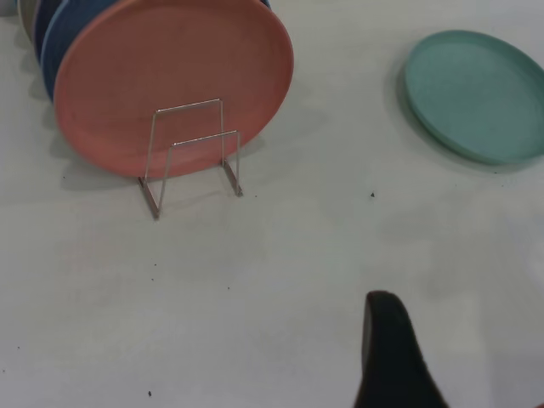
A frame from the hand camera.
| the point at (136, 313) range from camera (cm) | 44.1 |
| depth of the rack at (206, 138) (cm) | 50.4 |
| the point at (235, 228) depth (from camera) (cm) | 49.7 |
